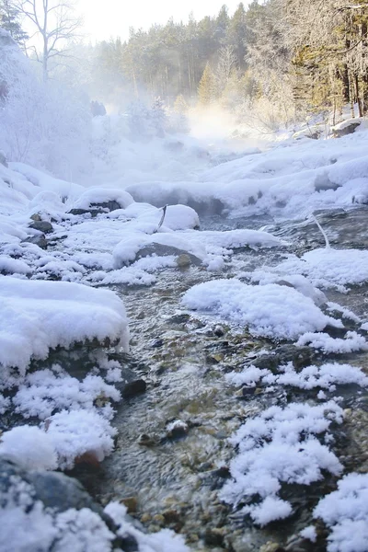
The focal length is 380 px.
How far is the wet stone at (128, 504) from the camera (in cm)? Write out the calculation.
Edge pixels: (120, 502), (138, 502)
True size ≈ 7.0 cm
Size in the image = 138 - 120 = 18 px
Distance = focal length × true size / size in the image = 380 × 7.0 / 18 = 147.8 cm
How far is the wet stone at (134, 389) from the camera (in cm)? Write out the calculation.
Edge pixels: (121, 393), (146, 384)
True size ≈ 16.3 cm
Size in the image = √((146 - 121)² + (393 - 384)²) = 27 px
Distance = focal length × true size / size in the image = 380 × 16.3 / 27 = 229.4 cm
